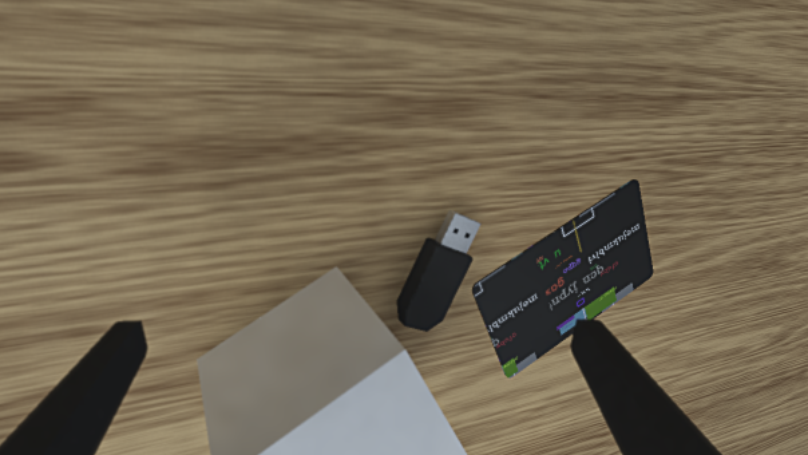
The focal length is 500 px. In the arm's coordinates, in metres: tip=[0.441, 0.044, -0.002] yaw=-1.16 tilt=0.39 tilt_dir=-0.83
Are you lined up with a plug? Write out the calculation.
Plug: pixel (438, 273)
Where the gripper would land: (304, 253)
Offset right in the image ≈ 0.044 m
Offset up in the image ≈ -0.011 m
Image right, in the arm's axes = (cos(yaw), sin(yaw)) = (cos(-1.16), sin(-1.16)) = (0.399, -0.917)
Image up, in the arm's axes = (-sin(yaw), cos(yaw)) = (0.917, 0.399)
Move = offset right * image right + offset up * image up = 0.044 * (0.399, -0.917) + (-0.011) * (0.917, 0.399) = (0.007, -0.045) m
Target = tip + move = (0.441, 0.044) + (0.007, -0.045) = (0.448, -0.001) m
Length of the move = sqrt(0.007^2 + (-0.045)^2) = 0.046 m
Lined up (within 0.02 m)? 0.046 >= 0.02, so no
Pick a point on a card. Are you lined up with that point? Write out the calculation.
Card: pixel (566, 279)
Where the gripper would land: (304, 253)
Offset right in the image ≈ 0.111 m
Offset up in the image ≈ -0.028 m
Image right, in the arm's axes = (cos(yaw), sin(yaw)) = (cos(-1.16), sin(-1.16)) = (0.399, -0.917)
Image up, in the arm's axes = (-sin(yaw), cos(yaw)) = (0.917, 0.399)
Move = offset right * image right + offset up * image up = 0.111 * (0.399, -0.917) + (-0.028) * (0.917, 0.399) = (0.019, -0.113) m
Target = tip + move = (0.441, 0.044) + (0.019, -0.113) = (0.460, -0.069) m
Length of the move = sqrt(0.019^2 + (-0.113)^2) = 0.115 m
Lined up (within 0.02 m)? 0.115 >= 0.02, so no
